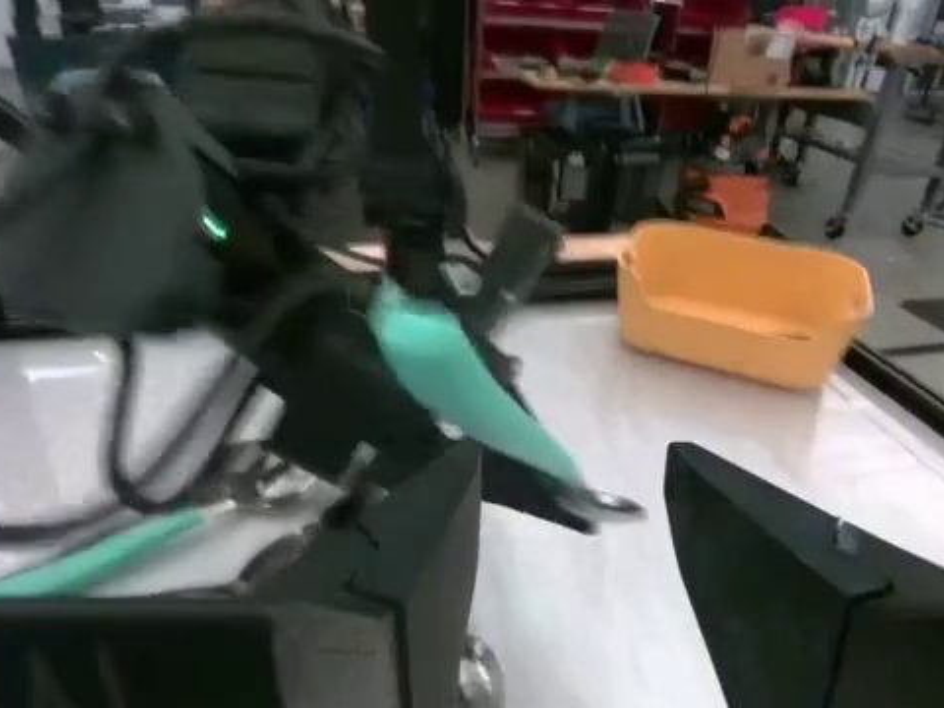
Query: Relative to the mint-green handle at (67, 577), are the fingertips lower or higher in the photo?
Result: higher
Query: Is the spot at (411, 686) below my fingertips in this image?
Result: yes
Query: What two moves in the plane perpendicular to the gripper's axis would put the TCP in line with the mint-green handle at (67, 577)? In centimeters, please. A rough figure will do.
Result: 22 cm to the left and 15 cm down
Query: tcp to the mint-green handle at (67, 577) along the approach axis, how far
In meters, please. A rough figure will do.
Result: 0.15 m
